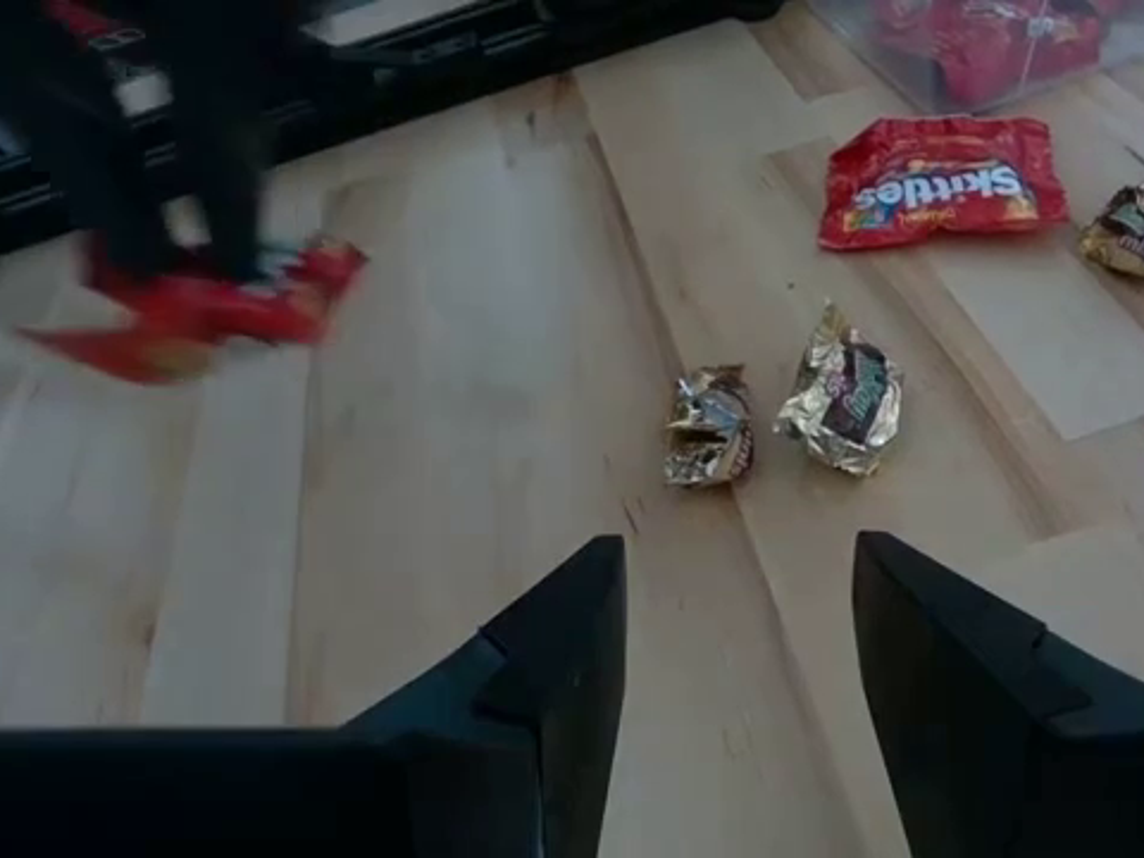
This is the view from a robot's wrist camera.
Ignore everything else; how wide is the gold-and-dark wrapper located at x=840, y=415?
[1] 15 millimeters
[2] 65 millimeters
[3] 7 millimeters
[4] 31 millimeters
[4]
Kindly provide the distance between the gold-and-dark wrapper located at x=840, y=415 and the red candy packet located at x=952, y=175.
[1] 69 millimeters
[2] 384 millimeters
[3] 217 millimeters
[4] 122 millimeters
[4]
